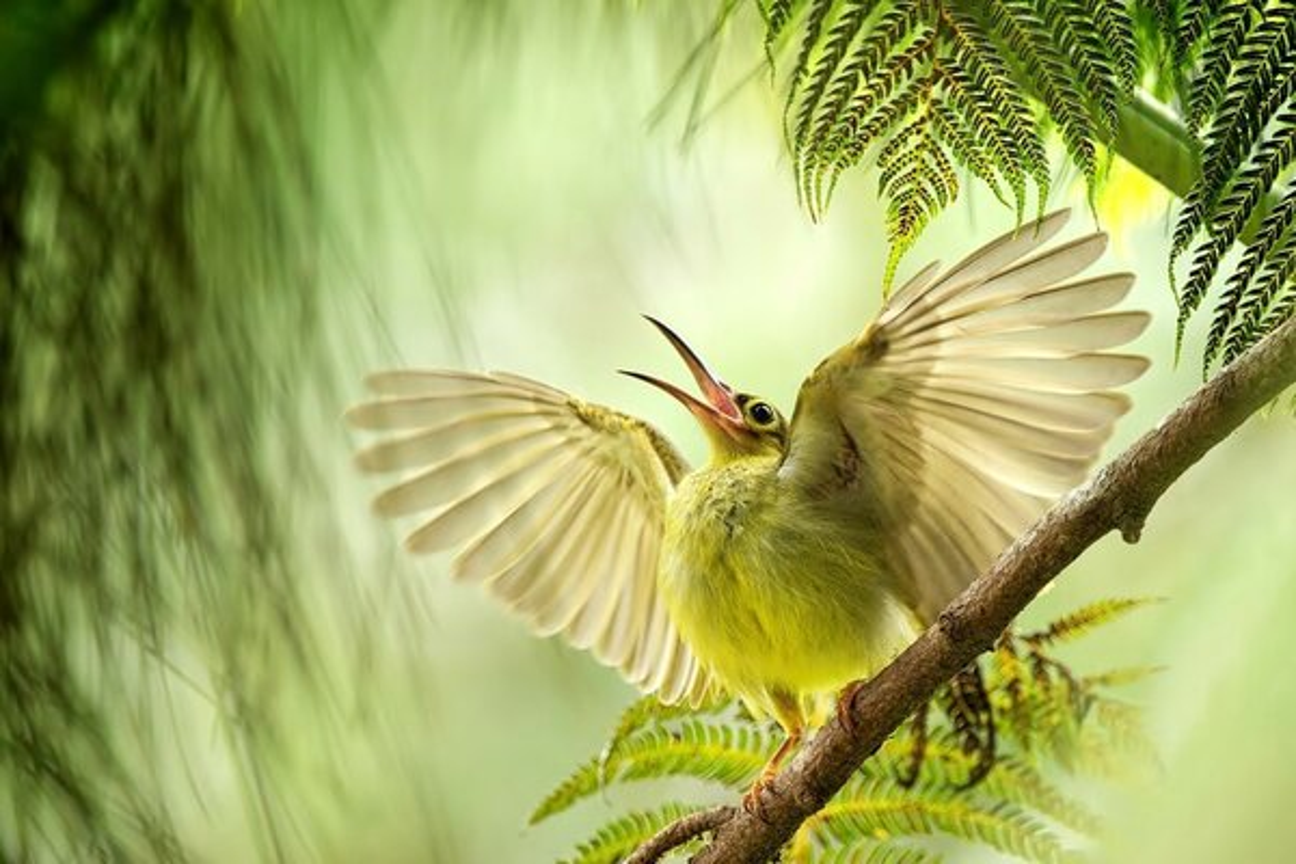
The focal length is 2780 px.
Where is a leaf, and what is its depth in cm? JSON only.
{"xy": [670, 761], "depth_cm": 64.2}
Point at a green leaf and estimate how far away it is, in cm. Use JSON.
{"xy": [1087, 621], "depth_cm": 60.4}
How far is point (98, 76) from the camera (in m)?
0.431
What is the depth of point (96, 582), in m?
0.434
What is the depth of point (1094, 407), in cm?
64.2
